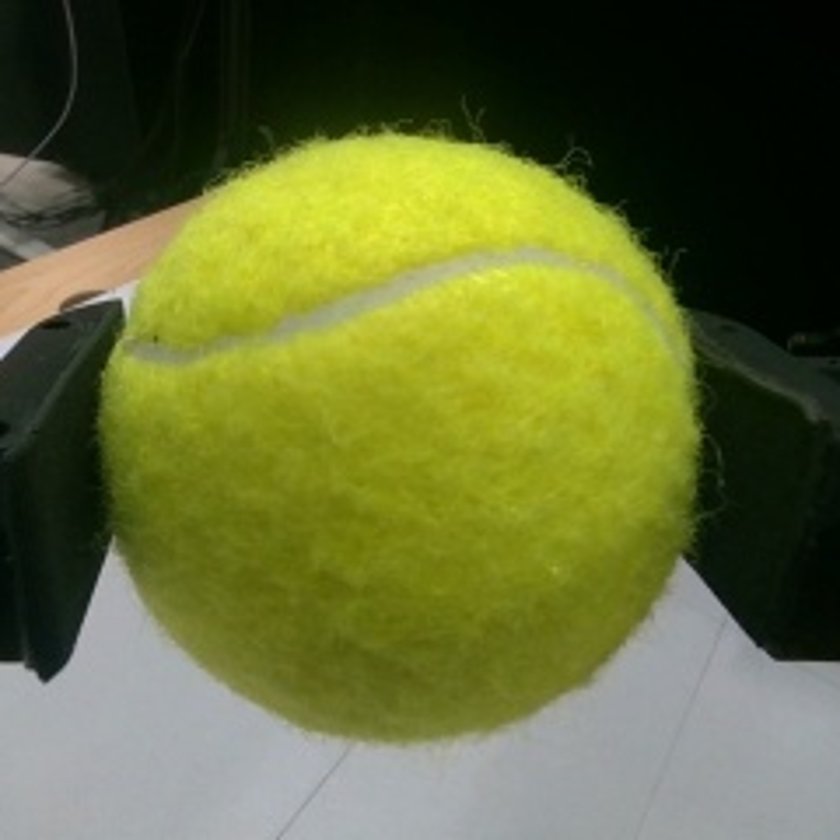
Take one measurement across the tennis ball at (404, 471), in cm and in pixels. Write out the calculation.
Real span ~ 6.7 cm
Edges: (363, 138), (438, 736)
Span in the image = sqrt((438 - 363)**2 + (736 - 138)**2) = 603 px
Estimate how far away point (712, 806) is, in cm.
26.3
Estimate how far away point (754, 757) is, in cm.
27.9
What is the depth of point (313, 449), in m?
0.07
